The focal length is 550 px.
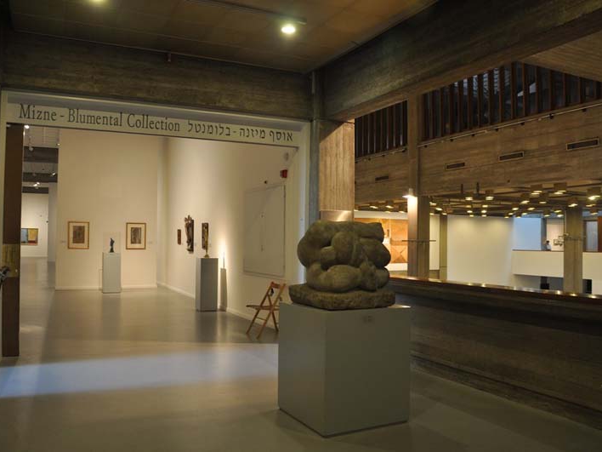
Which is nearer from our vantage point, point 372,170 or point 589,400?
point 589,400

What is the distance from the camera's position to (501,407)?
477 centimetres

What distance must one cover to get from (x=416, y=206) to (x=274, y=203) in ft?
14.8

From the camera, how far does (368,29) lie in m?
6.11

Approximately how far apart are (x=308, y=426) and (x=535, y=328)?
213 cm

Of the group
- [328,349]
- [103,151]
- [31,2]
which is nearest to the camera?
[328,349]

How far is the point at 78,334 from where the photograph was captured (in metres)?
8.34

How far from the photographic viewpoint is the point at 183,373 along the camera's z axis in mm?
5975

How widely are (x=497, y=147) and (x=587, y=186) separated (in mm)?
1732

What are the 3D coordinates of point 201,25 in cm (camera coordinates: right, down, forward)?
(-108, -218, 603)

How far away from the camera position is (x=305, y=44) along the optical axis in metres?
6.57

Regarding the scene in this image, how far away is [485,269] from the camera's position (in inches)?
708

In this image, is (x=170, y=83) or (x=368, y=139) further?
(x=368, y=139)

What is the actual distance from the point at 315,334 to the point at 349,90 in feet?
12.5

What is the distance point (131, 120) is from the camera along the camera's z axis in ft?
22.2

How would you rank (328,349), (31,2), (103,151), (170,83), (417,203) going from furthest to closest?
(103,151), (417,203), (170,83), (31,2), (328,349)

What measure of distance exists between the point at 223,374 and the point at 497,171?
23.5ft

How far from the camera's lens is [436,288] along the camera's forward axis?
570cm

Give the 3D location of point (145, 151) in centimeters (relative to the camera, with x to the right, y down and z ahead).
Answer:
(-474, -226, 1687)

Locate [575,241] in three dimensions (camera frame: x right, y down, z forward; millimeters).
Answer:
(7135, 399, 14530)

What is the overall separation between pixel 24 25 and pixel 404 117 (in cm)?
945

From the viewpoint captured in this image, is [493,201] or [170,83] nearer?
[170,83]

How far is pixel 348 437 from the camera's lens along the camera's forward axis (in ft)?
13.2
